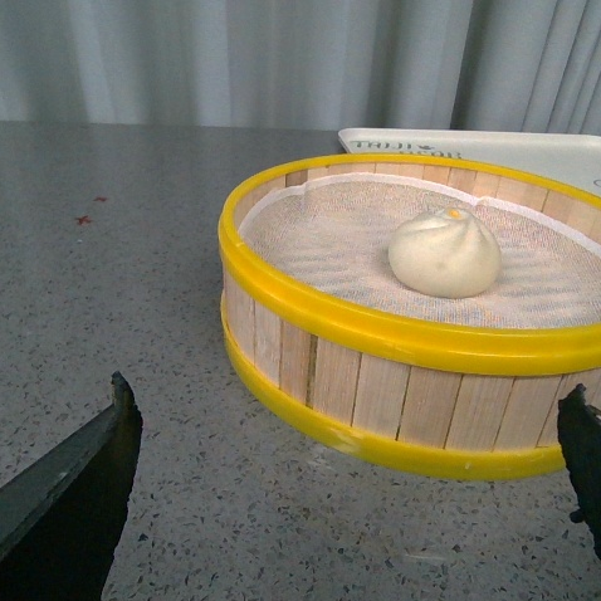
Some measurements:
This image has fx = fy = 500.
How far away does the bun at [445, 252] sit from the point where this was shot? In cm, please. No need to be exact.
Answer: Its depth is about 25 cm.
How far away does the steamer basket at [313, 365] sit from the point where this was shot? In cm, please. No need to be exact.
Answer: Its depth is about 19 cm.
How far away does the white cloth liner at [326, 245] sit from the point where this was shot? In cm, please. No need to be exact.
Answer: Its depth is about 30 cm.
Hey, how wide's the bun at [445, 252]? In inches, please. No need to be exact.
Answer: My estimate is 2 in.
